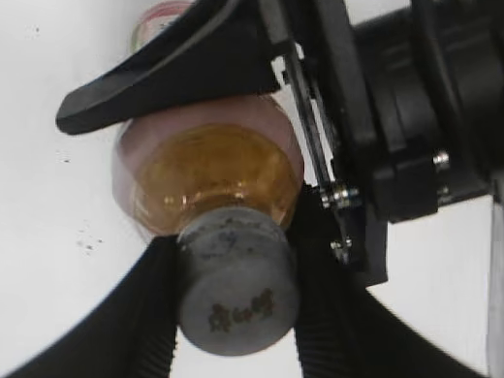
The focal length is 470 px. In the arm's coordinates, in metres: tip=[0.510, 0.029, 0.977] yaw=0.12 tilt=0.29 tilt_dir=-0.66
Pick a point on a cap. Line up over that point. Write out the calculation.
Cap: pixel (239, 297)
Going straight down, the gripper lands at: (238, 276)
Gap right in the picture ≈ -0.004 m
Gap up in the picture ≈ 0.011 m (measured in the arm's xy plane; from this camera angle, the point appears below the landing spot)
Picture right, in the arm's axes = (cos(yaw), sin(yaw)) = (cos(0.12), sin(0.12)) = (0.993, 0.120)
Picture up, in the arm's axes = (-sin(yaw), cos(yaw)) = (-0.120, 0.993)
Move = gap right × picture right + gap up × picture up = -0.004 × (0.993, 0.120) + 0.011 × (-0.120, 0.993) = (-0.005, 0.010) m
New position = tip + move = (0.510, 0.029) + (-0.005, 0.010) = (0.505, 0.039) m
Distance to move = √((-0.005)² + 0.010²) = 0.011 m
Lined up already (within 0.02 m)? 0.011 < 0.02, so yes
